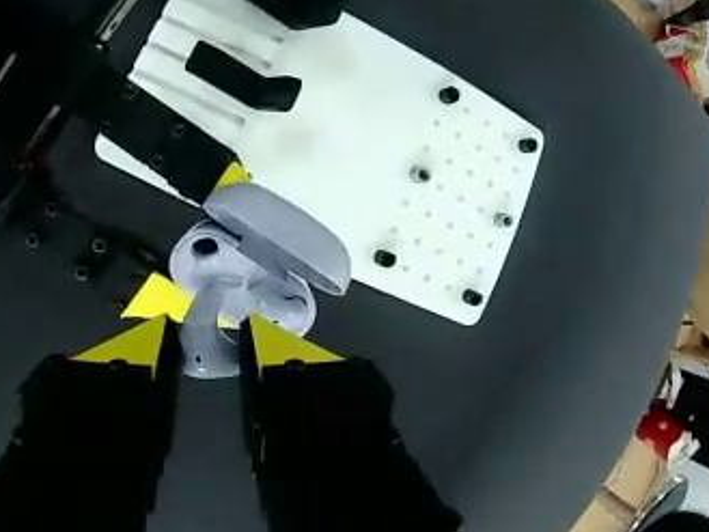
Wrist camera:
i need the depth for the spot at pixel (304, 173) About 0.280 m
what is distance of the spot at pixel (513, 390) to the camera About 0.380 m
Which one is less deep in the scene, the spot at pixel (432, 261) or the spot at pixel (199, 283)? The spot at pixel (199, 283)
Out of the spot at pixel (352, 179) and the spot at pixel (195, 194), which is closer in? The spot at pixel (195, 194)
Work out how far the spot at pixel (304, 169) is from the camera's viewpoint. About 0.280 m
